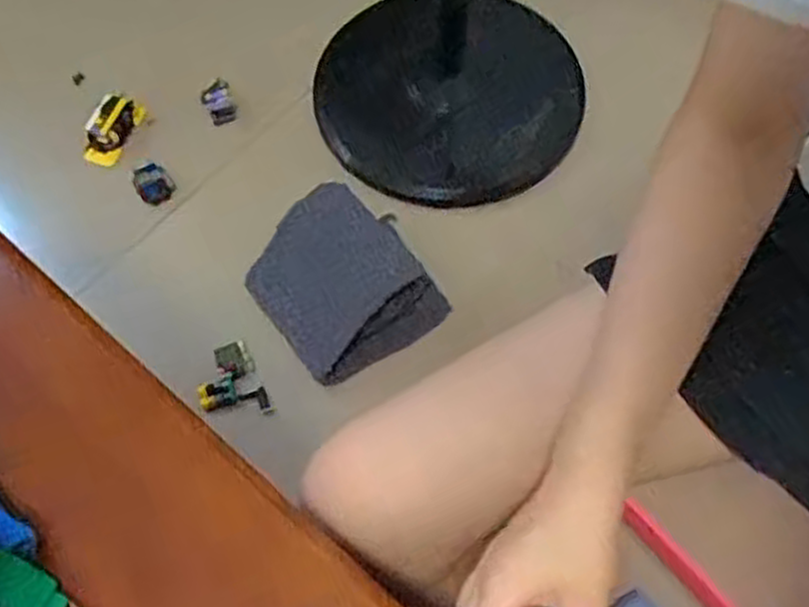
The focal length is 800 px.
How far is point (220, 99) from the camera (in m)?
1.13
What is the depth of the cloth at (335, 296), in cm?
98.4
